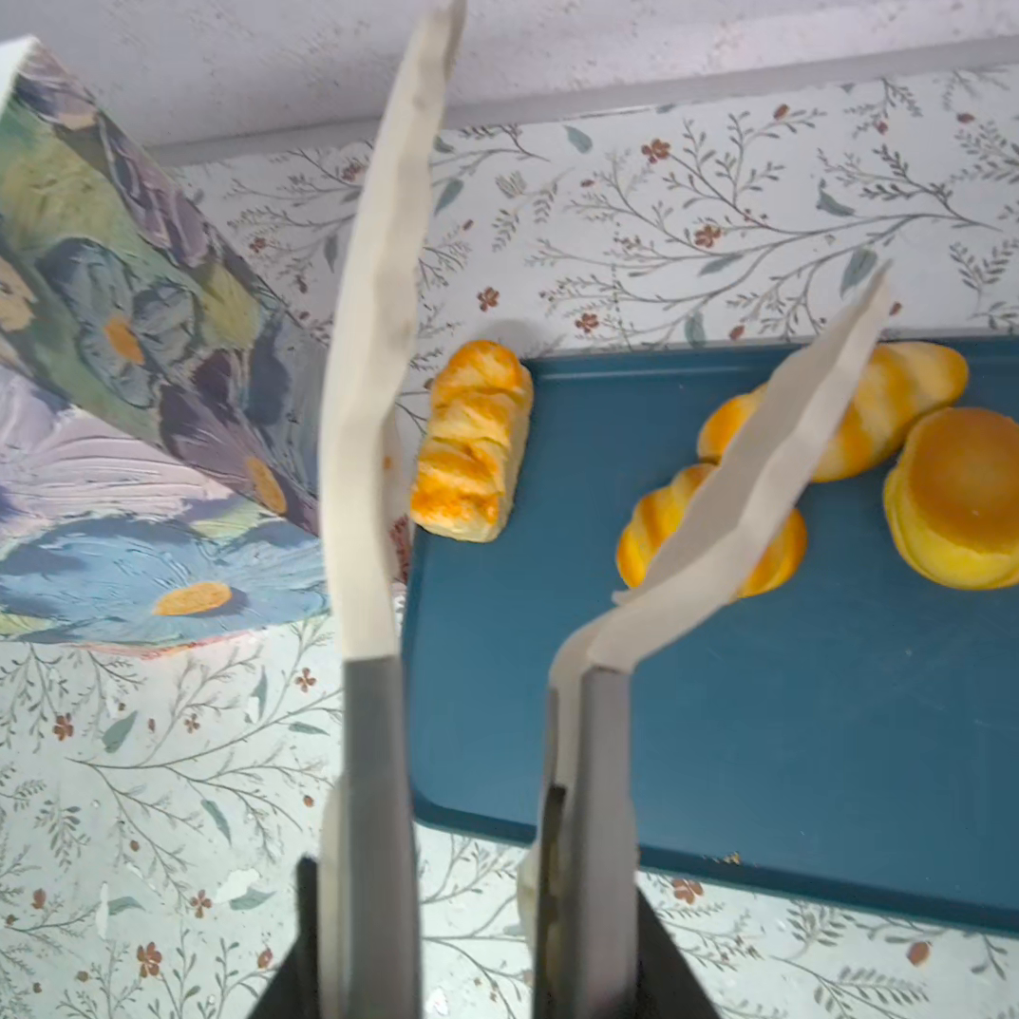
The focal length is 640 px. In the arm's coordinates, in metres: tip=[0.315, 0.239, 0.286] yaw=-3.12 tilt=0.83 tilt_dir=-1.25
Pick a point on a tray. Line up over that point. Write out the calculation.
Tray: at (902, 745)
Going straight down, the gripper lands at: (481, 918)
Offset right in the image ≈ 0.125 m
Offset up in the image ≈ 0.030 m
Image right, in the arm's axes = (cos(yaw), sin(yaw)) = (cos(-3.12), sin(-3.12)) = (-1.000, -0.022)
Image up, in the arm's axes = (-sin(yaw), cos(yaw)) = (0.022, -1.000)
Move = offset right · image right + offset up · image up = 0.125 · (-1.000, -0.022) + 0.030 · (0.022, -1.000) = (-0.124, -0.033) m
Goal = tip + move = (0.315, 0.239) + (-0.124, -0.033) = (0.191, 0.206) m
Length of the move = √((-0.124)² + (-0.033)²) = 0.128 m
Lined up already (within 0.02 m)? 0.128 ≥ 0.02, so no
